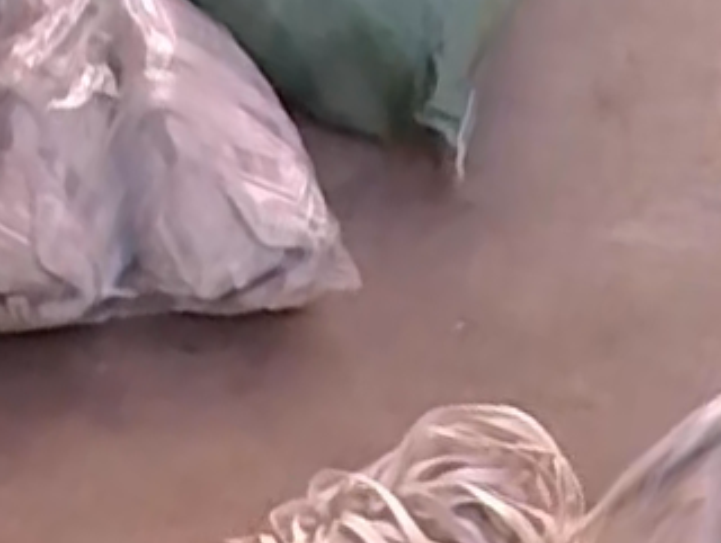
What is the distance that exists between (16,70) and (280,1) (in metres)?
0.41

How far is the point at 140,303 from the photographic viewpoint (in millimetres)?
1228

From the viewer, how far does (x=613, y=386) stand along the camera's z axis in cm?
117.8

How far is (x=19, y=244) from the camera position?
114.9 cm

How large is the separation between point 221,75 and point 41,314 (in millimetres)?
282

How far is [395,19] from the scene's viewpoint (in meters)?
1.54

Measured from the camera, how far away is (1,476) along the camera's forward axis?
1043mm

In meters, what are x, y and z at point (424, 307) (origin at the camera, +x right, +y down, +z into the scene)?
(0.055, 0.031, 1.236)

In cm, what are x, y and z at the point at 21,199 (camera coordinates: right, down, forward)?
(-28.0, -6.0, 115.7)

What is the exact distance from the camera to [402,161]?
60.75 inches

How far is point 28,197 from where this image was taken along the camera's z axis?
3.798 feet

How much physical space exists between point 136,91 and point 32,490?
1.288 ft

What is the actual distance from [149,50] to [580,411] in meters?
0.49

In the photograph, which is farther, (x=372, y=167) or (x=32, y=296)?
(x=372, y=167)

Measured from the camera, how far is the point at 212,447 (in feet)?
3.62

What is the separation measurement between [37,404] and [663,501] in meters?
0.63

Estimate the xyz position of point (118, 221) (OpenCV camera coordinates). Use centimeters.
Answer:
(-20.6, -4.2, 119.5)

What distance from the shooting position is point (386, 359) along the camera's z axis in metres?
1.24

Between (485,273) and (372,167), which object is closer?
(485,273)

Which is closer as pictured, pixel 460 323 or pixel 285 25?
pixel 460 323

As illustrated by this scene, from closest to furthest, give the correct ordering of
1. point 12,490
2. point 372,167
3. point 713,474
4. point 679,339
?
1. point 713,474
2. point 12,490
3. point 679,339
4. point 372,167

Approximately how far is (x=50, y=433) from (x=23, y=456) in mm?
47

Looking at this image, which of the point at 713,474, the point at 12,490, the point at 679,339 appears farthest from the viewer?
the point at 679,339
